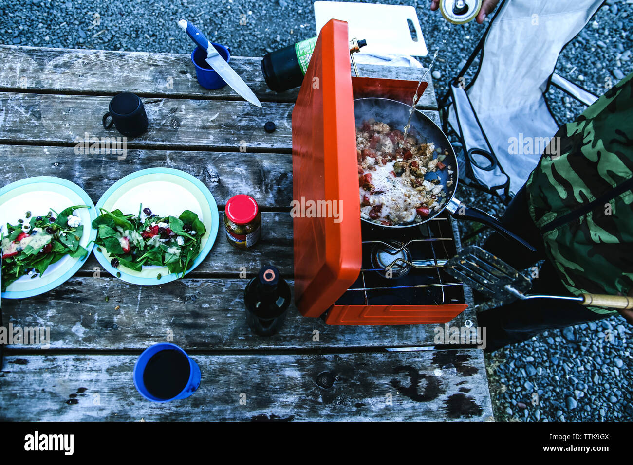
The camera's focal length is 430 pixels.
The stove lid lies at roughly 0.626 m from the camera.
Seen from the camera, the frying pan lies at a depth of 0.873 m.
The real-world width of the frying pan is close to 0.239 m.
